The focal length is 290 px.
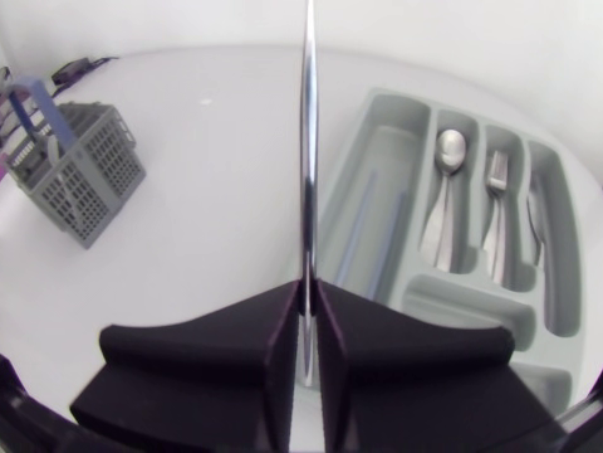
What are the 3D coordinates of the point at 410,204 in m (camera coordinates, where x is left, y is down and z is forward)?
(-0.103, -0.020, 0.256)

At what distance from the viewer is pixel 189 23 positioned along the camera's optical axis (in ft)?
1.996

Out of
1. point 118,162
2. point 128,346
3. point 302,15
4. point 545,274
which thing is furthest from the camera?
point 302,15

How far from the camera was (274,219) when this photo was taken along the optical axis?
0.300 metres

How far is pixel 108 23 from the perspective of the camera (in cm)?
66.2

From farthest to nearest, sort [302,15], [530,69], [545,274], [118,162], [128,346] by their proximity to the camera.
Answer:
[302,15]
[530,69]
[118,162]
[545,274]
[128,346]

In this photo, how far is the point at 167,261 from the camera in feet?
0.920

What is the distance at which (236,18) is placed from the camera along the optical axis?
56.4 centimetres

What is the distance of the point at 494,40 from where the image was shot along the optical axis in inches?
14.98

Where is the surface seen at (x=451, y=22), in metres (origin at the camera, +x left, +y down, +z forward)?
(-0.293, -0.398, 0.396)

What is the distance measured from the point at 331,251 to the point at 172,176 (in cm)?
23.5

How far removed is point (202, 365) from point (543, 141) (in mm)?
431

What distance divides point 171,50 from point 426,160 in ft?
2.709

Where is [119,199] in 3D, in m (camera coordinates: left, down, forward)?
(0.239, -0.032, 0.320)

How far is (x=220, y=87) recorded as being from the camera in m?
0.488

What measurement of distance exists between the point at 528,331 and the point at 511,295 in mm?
38

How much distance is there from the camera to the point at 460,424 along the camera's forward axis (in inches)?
1.20

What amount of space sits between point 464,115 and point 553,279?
0.230 m

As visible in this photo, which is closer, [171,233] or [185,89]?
[171,233]

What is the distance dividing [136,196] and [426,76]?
1.825ft

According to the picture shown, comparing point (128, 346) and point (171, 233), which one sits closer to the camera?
point (128, 346)

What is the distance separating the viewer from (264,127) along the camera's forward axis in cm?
39.5

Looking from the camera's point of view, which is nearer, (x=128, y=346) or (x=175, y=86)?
(x=128, y=346)
